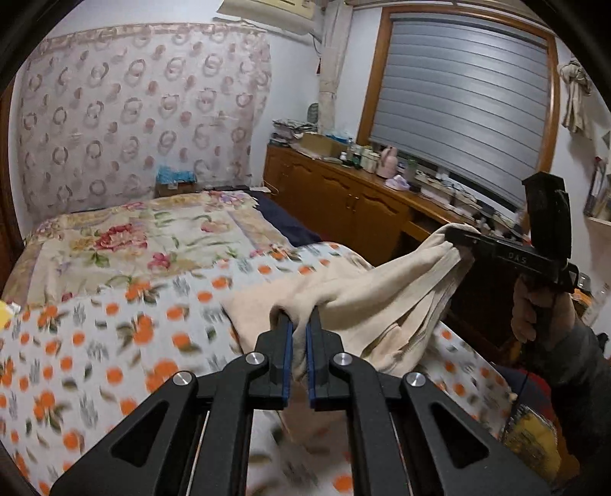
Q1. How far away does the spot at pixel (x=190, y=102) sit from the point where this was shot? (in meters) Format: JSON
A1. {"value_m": 1.422}

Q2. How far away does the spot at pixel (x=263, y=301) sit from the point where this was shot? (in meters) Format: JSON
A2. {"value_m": 0.282}

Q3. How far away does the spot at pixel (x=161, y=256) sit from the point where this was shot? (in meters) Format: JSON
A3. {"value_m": 0.733}

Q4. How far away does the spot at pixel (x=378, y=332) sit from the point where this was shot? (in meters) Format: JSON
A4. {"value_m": 0.127}

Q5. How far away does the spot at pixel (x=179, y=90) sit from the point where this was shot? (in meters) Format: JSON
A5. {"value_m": 1.313}

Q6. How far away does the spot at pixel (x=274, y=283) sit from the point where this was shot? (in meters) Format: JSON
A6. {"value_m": 0.315}

